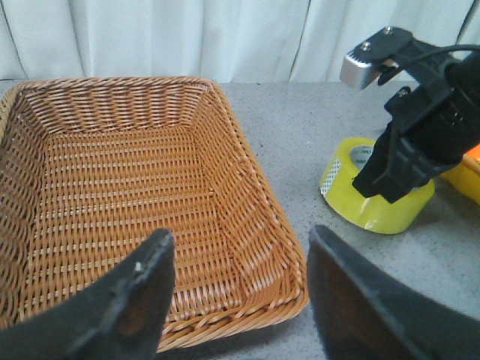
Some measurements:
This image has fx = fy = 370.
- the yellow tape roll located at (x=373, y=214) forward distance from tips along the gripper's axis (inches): 9.2
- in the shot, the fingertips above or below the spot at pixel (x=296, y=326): above
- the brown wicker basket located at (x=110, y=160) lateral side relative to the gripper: left
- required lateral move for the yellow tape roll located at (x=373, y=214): right
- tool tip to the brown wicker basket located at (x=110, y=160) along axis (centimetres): 29.0
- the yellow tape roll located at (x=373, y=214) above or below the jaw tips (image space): above
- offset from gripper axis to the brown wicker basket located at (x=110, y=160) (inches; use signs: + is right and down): (-5.5, 2.7)
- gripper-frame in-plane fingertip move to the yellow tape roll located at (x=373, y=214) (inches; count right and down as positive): (5.4, 4.2)
